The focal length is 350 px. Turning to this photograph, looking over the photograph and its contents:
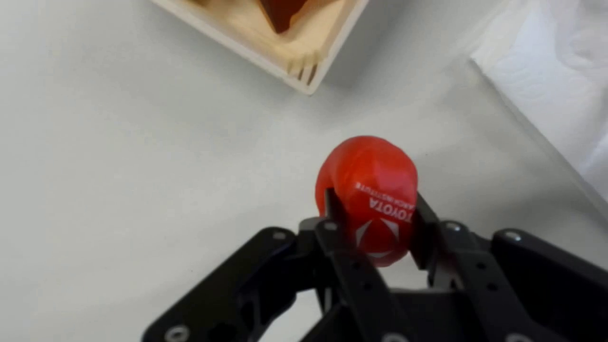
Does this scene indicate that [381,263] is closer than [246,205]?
Yes

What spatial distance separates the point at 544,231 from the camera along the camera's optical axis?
0.305m

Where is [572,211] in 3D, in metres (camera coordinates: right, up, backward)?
(0.227, -0.033, -0.297)

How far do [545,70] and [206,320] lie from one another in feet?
0.860

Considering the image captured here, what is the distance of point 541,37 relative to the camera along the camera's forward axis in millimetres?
230

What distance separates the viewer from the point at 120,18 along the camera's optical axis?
0.223 meters

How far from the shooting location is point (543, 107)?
0.241 m

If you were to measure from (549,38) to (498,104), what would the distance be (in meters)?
0.050

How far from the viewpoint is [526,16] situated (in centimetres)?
22.7

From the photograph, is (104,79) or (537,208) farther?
(537,208)

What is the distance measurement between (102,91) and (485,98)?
0.272 meters

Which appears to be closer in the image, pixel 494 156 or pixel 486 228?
pixel 494 156

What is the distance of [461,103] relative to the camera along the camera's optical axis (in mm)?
255

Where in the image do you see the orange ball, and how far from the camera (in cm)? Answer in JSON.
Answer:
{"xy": [373, 183], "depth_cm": 14.1}

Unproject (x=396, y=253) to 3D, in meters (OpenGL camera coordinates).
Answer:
(0.038, -0.034, -0.148)

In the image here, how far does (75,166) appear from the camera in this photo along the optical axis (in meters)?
0.266

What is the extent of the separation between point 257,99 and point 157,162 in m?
0.092

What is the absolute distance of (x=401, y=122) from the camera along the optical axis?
10.24 inches
